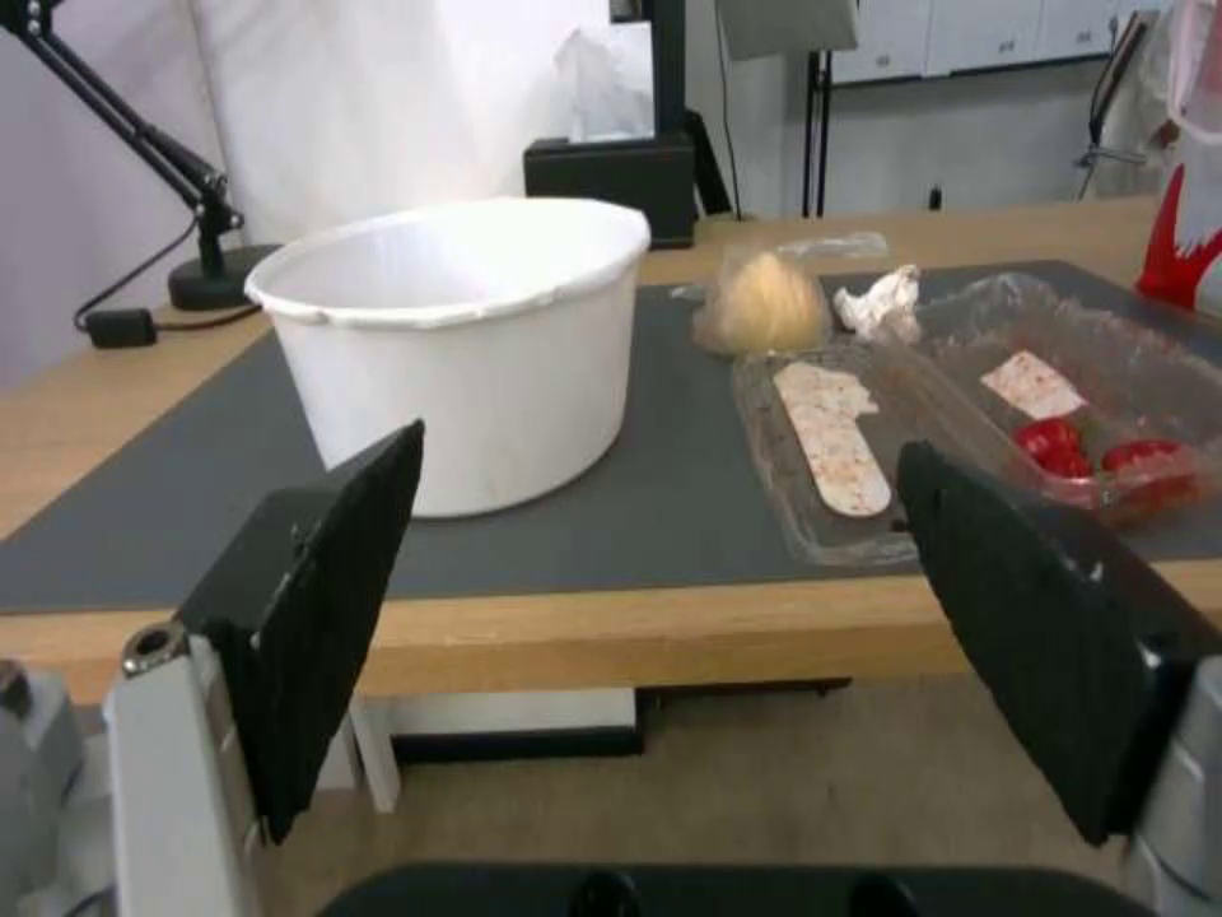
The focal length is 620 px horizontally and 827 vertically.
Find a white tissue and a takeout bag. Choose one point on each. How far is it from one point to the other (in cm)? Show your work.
White tissue: at (605, 61), depth ~ 70.0 cm
Takeout bag: at (1181, 275), depth ~ 47.8 cm
Offset across the image ~ 50.7 cm
Depth offset = 70.0 - 47.8 = 22.2 cm
Straight-line distance = sqrt(offset across the image**2 + depth offset**2) = sqrt(50.7**2 + 22.2**2) = 55.3 cm
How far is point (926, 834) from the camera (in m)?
1.097
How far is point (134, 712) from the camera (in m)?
0.065
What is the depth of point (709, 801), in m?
1.170
